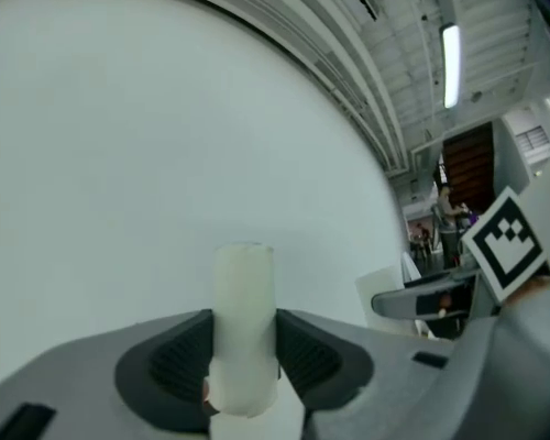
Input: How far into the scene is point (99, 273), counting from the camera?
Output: 11.2 cm.
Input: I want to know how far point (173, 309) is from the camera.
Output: 15.9 cm.
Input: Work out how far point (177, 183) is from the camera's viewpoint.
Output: 20.3 cm.
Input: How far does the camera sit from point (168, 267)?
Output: 16.9 cm.
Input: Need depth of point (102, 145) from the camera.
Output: 13.6 cm.
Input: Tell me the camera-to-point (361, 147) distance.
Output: 151.0 cm.
